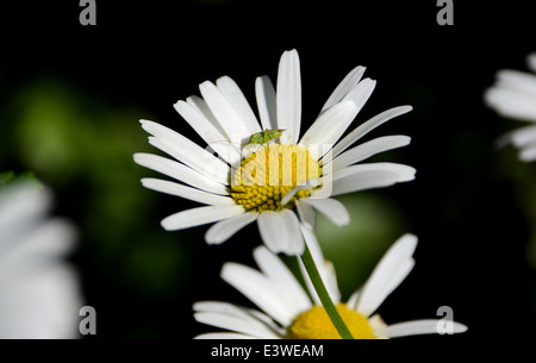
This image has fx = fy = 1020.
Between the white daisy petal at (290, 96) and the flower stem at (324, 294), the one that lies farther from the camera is the white daisy petal.
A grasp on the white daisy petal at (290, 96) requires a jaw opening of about 0.4 centimetres.
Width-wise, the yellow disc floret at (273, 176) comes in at 1.4 centimetres.
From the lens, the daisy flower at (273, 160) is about 16.4 centimetres away.
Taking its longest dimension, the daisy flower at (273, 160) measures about 4.3 centimetres.
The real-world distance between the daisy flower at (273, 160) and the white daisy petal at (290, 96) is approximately 1.2 centimetres.
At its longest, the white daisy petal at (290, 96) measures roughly 1.5 centimetres.
